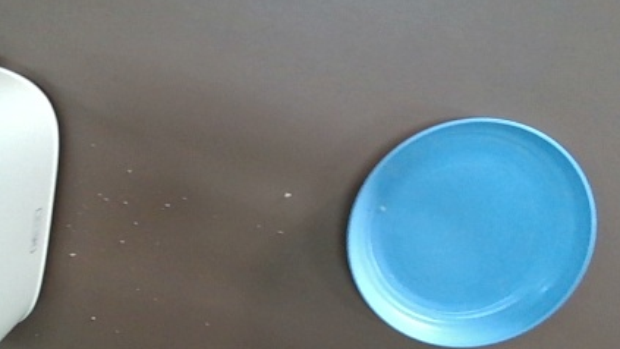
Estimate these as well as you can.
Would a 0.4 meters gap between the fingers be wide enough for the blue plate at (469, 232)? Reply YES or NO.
YES.
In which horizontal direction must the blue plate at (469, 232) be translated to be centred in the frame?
Left.
